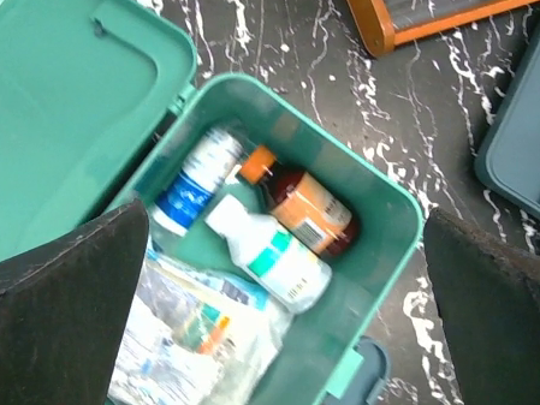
Operator: In the real world, how wide is the white bottle at pixel (263, 248)?
Robot: Maybe 40 millimeters.
Operator: In the real world, how wide is the brown bottle at pixel (298, 201)?
Robot: Maybe 41 millimeters.
Operator: What is the maximum extent of the brown bottle at pixel (298, 201)?
Robot: Around 98 millimeters long.
Operator: what length is the white bottle at pixel (263, 248)
Robot: around 99 millimeters
